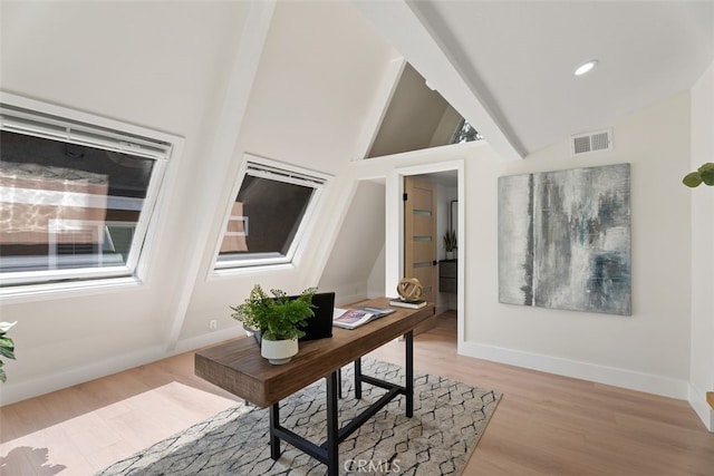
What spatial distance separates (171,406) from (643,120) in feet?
14.3

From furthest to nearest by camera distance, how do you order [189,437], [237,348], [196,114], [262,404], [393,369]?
[393,369]
[196,114]
[189,437]
[237,348]
[262,404]

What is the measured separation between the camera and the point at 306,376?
4.46 ft

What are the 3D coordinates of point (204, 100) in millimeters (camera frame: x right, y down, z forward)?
(-1188, -1071, 2574)

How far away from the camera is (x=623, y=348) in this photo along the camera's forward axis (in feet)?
9.00

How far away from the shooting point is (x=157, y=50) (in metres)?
2.14

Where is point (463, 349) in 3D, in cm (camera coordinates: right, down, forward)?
(112, 118, 348)

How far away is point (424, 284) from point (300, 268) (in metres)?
1.76

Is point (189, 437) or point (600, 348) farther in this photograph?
point (600, 348)

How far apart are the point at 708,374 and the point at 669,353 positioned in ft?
1.32

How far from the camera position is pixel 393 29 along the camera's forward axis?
1282 millimetres

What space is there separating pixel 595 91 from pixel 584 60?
0.56 meters

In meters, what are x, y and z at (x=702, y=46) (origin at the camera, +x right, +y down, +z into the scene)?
(2.02, -1.12, 1.93)

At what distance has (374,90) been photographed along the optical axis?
3871 millimetres

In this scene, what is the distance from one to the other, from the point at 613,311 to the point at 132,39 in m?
4.01

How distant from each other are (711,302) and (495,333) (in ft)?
5.18

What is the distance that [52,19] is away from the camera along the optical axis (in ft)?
5.72

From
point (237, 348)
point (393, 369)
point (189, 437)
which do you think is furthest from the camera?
point (393, 369)

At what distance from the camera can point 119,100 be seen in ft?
7.27

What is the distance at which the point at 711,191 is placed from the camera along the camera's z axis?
2152 millimetres

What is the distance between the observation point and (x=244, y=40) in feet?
7.90

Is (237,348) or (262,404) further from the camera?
(237,348)

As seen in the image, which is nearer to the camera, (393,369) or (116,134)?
(116,134)
